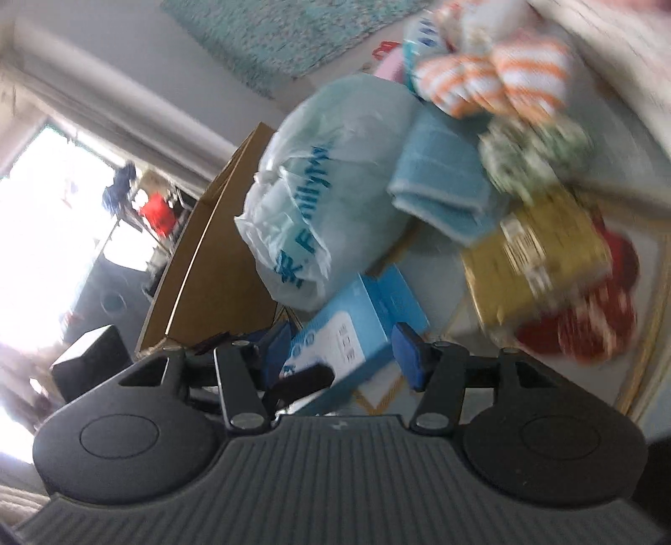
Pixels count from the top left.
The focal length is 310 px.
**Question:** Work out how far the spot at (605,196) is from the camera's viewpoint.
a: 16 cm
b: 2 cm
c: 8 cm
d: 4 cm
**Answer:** a

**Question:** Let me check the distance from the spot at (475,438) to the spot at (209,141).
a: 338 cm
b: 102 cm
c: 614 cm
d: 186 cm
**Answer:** d

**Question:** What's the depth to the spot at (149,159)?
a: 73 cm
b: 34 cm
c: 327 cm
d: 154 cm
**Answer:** d

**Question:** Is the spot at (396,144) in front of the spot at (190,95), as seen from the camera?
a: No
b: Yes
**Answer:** b

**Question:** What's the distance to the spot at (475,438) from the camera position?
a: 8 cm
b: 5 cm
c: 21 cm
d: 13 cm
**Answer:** b

